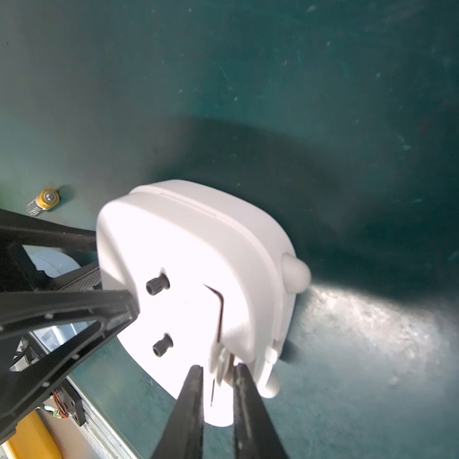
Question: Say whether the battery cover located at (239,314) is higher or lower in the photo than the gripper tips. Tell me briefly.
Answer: The battery cover located at (239,314) is higher in the photo.

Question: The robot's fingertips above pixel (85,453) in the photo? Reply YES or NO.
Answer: YES.

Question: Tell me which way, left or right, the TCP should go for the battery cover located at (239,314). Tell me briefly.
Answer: right

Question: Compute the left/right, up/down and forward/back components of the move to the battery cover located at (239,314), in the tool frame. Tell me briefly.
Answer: It's 0.010m right, 0.022m up and 0.009m forward in the gripper's frame.

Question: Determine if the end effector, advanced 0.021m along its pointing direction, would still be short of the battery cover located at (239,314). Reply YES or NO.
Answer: NO

